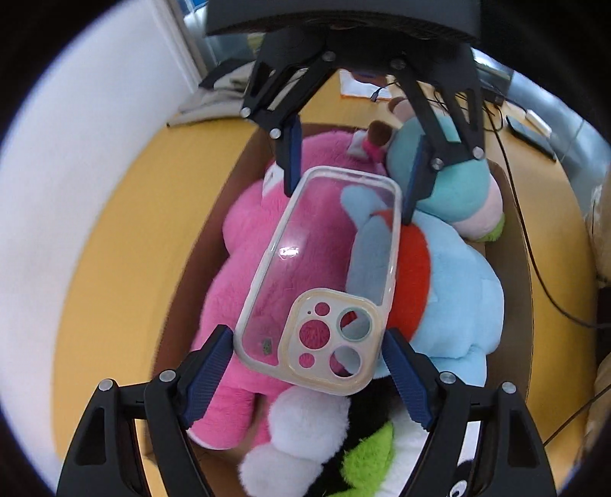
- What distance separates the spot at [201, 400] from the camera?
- 0.073 metres
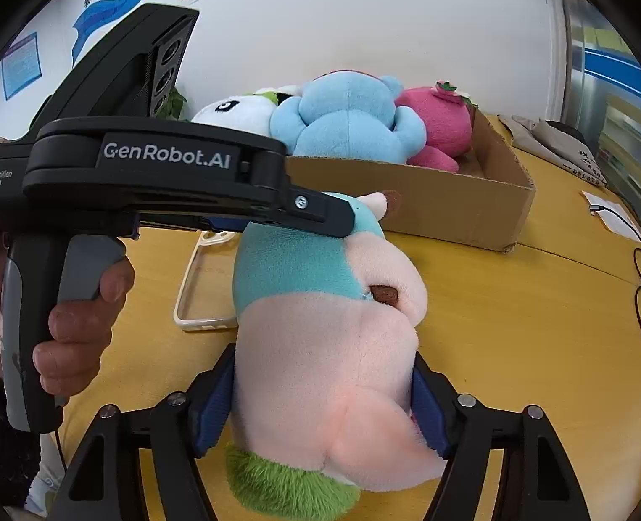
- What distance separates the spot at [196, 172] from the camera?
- 0.064 metres
